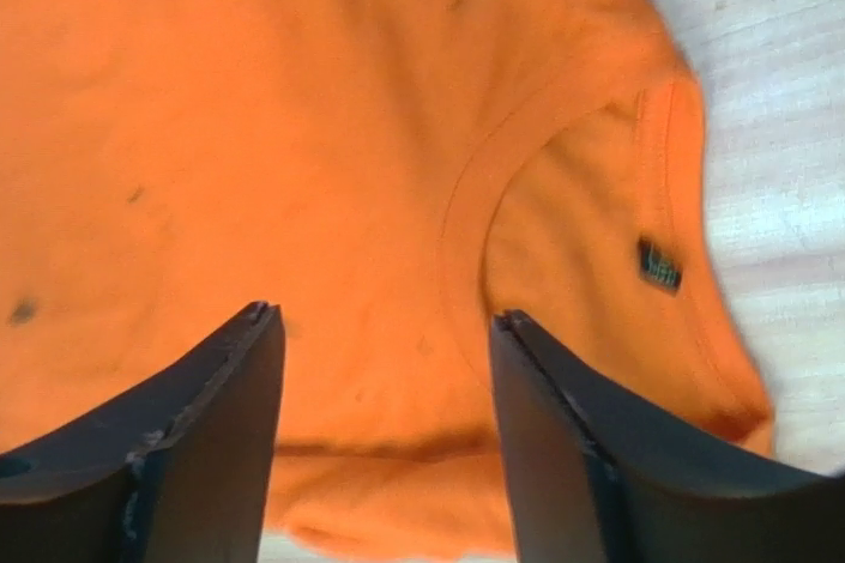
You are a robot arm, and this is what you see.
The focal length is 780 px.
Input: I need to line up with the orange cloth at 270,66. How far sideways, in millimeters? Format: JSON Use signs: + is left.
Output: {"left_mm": 44}
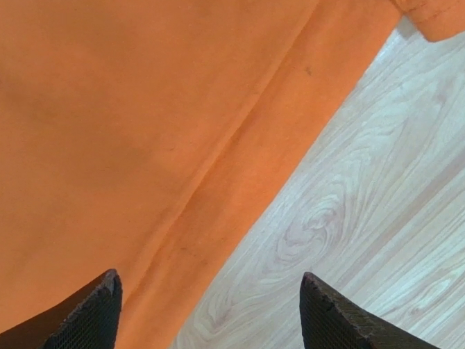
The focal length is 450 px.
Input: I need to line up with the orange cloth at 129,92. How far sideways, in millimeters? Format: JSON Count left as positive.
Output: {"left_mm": 36}
